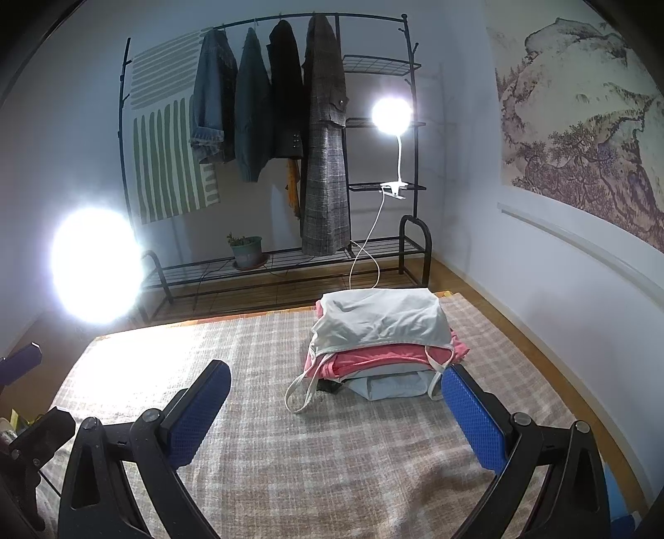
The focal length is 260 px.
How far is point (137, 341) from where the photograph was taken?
53.6 cm

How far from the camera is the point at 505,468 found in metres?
0.04

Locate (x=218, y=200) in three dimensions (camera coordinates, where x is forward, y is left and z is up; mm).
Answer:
(1001, 521, 383)

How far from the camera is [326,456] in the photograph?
297 mm

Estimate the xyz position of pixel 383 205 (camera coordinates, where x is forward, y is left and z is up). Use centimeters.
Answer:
(154.1, -30.0, 51.2)

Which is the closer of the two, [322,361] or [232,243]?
[322,361]

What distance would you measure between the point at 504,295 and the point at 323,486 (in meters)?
1.17

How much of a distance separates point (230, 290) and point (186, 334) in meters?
0.84

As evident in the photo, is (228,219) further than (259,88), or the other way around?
(228,219)

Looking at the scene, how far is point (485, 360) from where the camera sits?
1.437 ft

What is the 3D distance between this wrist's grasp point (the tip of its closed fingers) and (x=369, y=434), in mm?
271

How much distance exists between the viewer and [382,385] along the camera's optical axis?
0.40 m

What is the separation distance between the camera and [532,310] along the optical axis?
0.86 m

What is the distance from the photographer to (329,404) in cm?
38.2

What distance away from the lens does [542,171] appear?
0.65 meters

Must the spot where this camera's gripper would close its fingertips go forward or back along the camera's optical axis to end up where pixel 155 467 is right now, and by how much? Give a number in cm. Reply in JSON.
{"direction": "back", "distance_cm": 8.8}

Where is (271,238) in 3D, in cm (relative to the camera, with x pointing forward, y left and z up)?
(151.7, 39.4, 29.7)

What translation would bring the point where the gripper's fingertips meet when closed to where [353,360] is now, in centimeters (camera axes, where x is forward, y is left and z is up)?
(26.6, -2.7, -8.0)

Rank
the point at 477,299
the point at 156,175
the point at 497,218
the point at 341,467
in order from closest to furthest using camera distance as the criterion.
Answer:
1. the point at 341,467
2. the point at 156,175
3. the point at 497,218
4. the point at 477,299

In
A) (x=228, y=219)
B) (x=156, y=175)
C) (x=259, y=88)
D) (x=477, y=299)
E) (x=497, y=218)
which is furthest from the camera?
(x=228, y=219)

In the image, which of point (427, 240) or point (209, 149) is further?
point (427, 240)

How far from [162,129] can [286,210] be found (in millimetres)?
865

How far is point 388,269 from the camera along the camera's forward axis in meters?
1.54

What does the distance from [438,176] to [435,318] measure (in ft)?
4.47

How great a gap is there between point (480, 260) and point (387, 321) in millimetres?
1069

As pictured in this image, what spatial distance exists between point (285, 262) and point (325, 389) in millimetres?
878

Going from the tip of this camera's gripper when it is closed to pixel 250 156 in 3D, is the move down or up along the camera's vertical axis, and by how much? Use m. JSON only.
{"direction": "up", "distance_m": 0.463}
